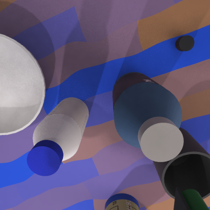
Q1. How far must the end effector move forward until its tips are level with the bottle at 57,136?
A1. 8.8 centimeters

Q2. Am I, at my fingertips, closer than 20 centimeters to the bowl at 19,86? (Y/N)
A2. N

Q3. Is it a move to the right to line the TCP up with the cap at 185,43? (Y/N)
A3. Y

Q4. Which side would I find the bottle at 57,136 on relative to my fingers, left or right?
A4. left

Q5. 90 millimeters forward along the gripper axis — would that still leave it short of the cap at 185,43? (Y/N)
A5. Y

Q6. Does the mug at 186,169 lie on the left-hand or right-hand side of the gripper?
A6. right

